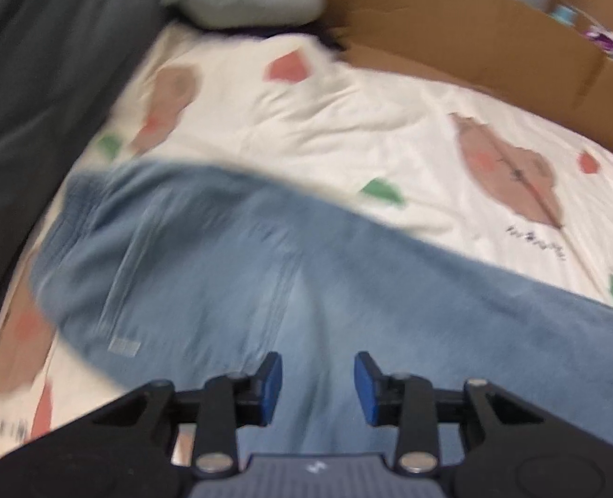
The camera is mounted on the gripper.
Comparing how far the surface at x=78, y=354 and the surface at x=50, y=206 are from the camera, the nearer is the surface at x=78, y=354.
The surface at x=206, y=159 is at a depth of 0.396 metres.
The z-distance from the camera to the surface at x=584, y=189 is 0.448 metres.
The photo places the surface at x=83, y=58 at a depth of 0.318 metres.
